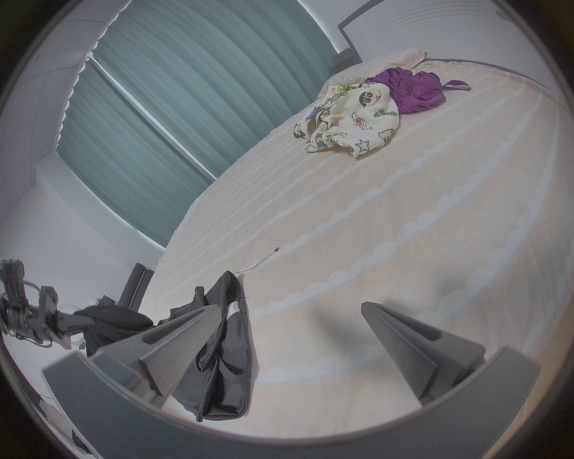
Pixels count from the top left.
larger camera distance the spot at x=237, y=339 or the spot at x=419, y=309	the spot at x=237, y=339
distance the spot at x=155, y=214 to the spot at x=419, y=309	2.528 metres
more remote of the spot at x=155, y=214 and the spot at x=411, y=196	the spot at x=155, y=214
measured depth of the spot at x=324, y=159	0.308 metres
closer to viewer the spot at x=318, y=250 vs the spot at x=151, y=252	the spot at x=318, y=250
